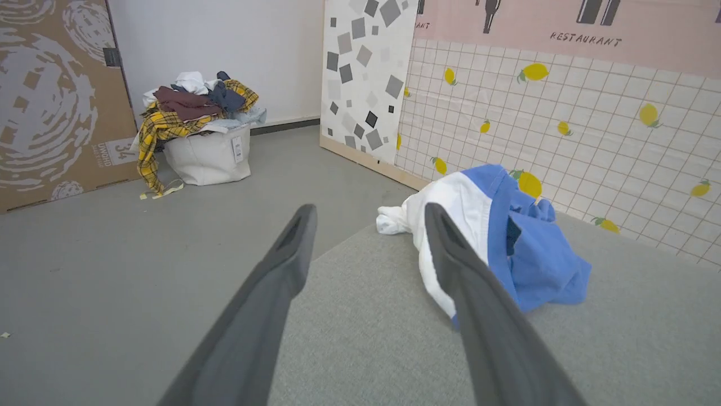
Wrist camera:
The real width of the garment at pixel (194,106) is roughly 10.7 centimetres.
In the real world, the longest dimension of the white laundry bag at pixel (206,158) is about 34.8 centimetres.
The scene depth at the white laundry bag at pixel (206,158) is 117.9 centimetres.
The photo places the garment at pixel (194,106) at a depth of 105.6 centimetres.
